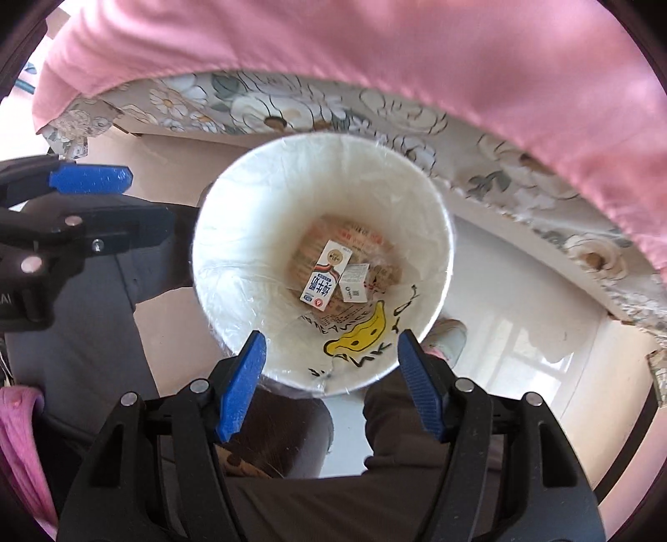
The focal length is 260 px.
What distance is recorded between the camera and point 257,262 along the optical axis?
1.161 ft

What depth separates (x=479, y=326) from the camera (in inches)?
18.25

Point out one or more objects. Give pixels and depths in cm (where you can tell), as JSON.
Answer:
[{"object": "pink cover", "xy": [375, 50]}, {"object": "milk carton", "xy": [325, 275], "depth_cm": 45.1}, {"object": "white bin", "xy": [234, 234], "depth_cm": 29.5}, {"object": "smaller box", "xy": [354, 284], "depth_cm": 42.8}, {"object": "pale floor", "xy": [521, 284], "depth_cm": 45.1}, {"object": "printed wrapper", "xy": [309, 246], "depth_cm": 46.4}]

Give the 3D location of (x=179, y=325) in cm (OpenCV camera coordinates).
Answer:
(-41.3, 14.3, 60.1)

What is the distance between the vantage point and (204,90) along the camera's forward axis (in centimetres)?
17.1

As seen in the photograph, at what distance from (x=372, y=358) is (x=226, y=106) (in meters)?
0.29

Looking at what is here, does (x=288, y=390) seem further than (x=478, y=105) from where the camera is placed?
Yes

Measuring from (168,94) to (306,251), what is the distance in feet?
1.14

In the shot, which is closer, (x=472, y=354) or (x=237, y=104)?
(x=237, y=104)

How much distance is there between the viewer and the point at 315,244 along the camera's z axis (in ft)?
1.52

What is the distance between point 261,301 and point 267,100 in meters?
0.25

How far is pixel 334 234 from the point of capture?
18.55 inches

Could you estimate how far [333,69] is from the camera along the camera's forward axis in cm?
11.1

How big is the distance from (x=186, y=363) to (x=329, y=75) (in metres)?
0.72

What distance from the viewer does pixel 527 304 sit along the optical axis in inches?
17.53

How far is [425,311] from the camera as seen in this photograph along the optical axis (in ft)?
0.71

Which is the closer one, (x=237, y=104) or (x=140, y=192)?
(x=237, y=104)

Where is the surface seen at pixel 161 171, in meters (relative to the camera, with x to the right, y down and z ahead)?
(-0.523, -0.315, 0.618)
